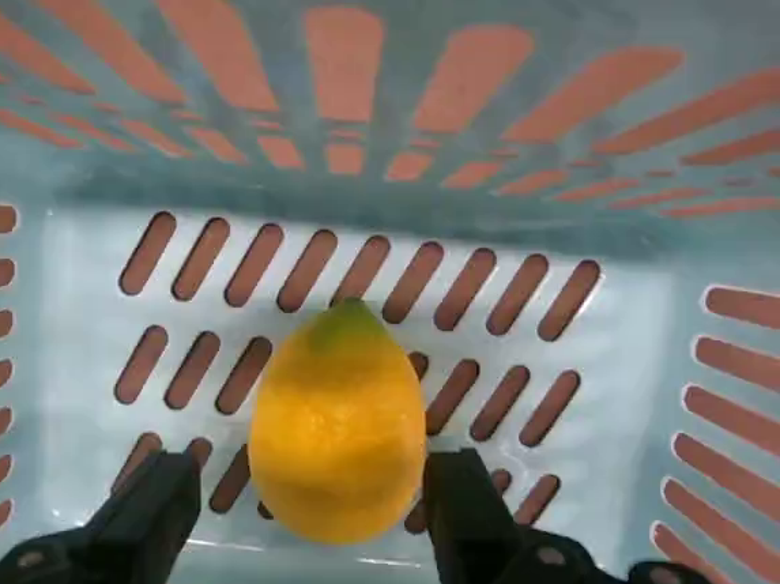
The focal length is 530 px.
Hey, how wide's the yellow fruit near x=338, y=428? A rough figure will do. ~6 centimetres.
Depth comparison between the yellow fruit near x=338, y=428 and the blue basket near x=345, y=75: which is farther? The yellow fruit.
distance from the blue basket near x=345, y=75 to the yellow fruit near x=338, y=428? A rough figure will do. ~11 centimetres.
